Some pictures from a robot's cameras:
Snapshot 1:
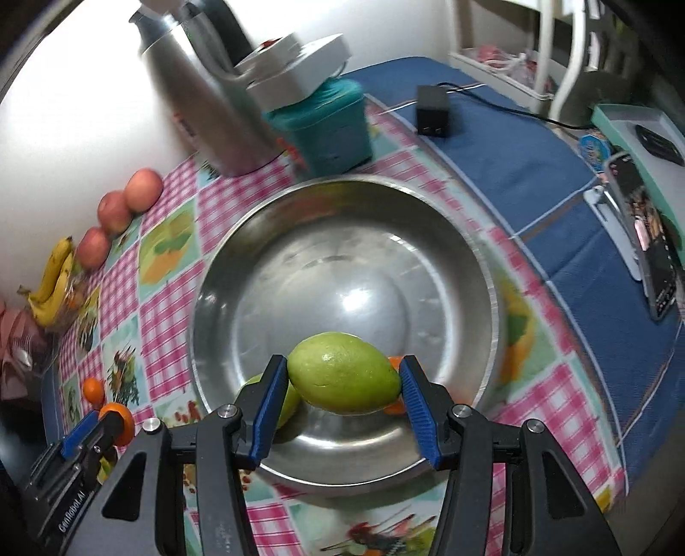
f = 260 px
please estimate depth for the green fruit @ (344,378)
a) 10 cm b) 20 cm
a)

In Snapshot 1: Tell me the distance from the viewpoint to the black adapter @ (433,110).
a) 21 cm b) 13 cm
a)

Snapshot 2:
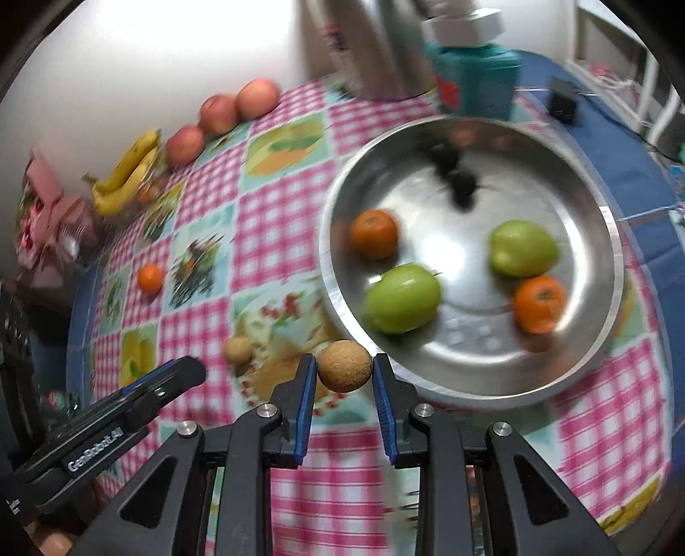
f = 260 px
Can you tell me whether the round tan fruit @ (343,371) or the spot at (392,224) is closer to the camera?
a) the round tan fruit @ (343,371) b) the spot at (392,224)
a)

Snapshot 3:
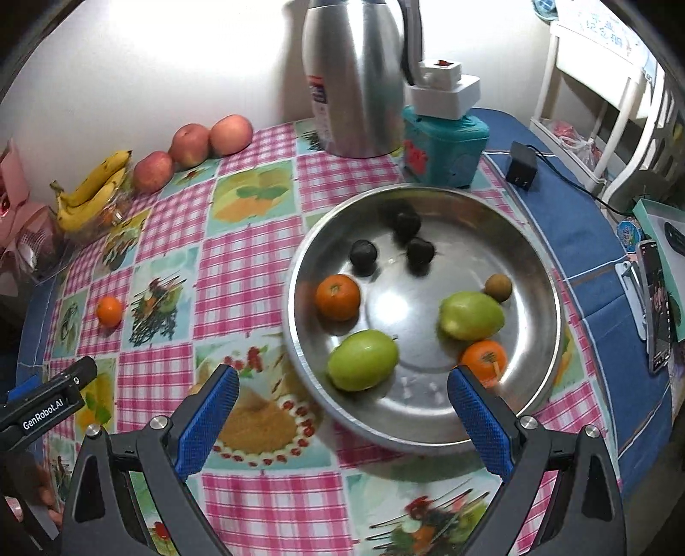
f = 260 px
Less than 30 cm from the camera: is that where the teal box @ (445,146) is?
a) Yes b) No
a)

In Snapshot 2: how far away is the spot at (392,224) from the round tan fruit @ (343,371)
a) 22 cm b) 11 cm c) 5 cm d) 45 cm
b)

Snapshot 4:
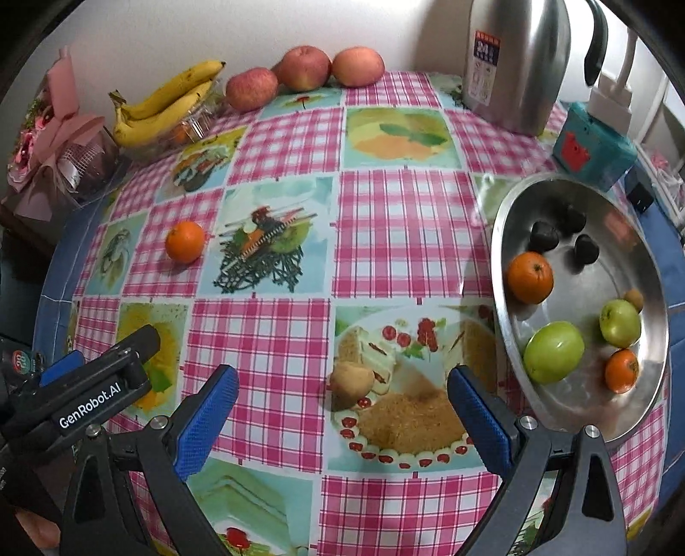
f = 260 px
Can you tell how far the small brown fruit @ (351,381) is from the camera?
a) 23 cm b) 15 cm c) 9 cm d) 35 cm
b)

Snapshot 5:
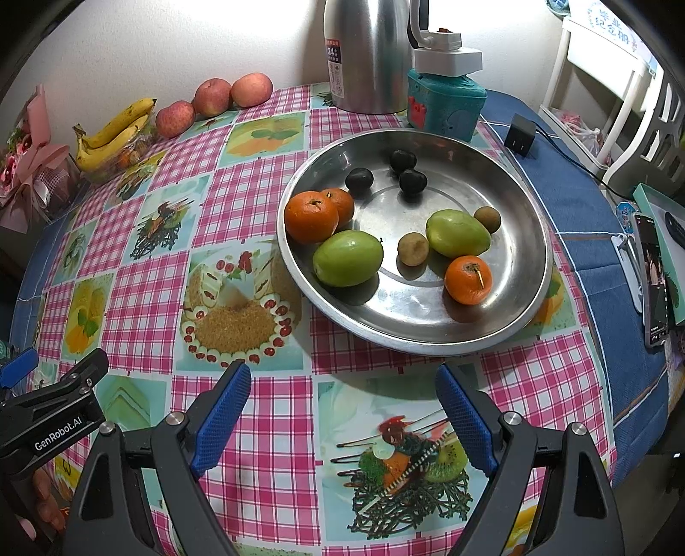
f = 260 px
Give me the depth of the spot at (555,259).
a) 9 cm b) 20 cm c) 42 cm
b)

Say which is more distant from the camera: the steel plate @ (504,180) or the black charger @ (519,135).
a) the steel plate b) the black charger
b)

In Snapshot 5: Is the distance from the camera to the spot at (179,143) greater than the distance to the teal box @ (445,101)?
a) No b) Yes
b)

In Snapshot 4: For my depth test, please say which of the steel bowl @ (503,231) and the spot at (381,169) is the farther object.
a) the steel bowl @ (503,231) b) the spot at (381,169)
b)

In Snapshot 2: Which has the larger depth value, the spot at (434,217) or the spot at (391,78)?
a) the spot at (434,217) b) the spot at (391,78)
b)

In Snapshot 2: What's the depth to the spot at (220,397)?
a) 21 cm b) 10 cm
a)

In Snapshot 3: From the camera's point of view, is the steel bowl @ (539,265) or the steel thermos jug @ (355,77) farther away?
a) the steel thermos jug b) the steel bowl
a)

